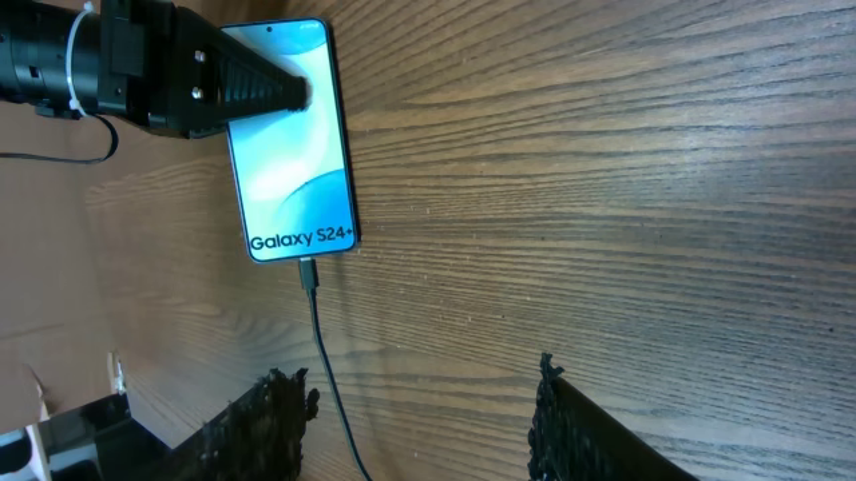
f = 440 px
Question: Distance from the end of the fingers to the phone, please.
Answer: 24.1 centimetres

